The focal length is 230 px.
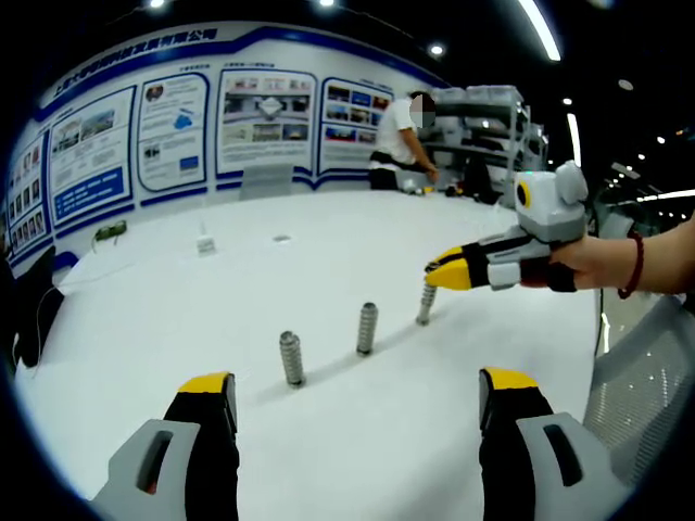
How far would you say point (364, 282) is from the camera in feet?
1.142

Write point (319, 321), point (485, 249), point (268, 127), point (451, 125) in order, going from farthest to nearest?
point (451, 125) > point (268, 127) > point (319, 321) > point (485, 249)

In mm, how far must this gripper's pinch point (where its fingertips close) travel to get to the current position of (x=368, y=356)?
106

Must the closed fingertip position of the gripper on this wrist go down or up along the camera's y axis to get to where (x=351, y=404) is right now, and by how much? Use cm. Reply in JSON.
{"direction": "down", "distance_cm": 5.5}

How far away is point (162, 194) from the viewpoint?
56.69 inches

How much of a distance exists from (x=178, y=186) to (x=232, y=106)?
33.45 inches

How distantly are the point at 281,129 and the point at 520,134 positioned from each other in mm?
3164

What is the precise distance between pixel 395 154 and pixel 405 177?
25.5 centimetres

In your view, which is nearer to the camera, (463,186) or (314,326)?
(314,326)

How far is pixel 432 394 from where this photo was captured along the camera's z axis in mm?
173

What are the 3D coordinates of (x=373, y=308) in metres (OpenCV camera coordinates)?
(0.017, 0.037, 0.196)

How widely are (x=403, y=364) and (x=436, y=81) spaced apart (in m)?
3.879

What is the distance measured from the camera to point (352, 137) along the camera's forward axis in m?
2.276

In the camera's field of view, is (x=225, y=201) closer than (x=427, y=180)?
No

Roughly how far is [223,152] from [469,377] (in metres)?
2.222

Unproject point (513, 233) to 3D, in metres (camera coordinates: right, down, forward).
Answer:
(0.179, -0.036, 0.212)

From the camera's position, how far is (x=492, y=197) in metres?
1.404

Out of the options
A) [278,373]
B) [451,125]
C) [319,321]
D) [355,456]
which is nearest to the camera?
[355,456]

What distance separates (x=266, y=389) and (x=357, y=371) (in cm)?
8.5

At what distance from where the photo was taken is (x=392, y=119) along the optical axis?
4.742 ft

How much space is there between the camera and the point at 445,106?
2.150m

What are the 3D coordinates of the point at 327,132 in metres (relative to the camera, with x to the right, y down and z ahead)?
(-0.272, -1.389, 2.102)

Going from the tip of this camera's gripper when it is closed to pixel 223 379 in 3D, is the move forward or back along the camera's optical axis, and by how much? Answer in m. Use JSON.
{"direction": "back", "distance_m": 0.033}

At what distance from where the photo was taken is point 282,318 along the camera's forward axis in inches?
10.21

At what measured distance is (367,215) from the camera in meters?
0.733

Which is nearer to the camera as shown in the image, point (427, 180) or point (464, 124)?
point (427, 180)

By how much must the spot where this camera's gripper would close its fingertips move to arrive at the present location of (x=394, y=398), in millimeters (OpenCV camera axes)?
(32, 55, 56)
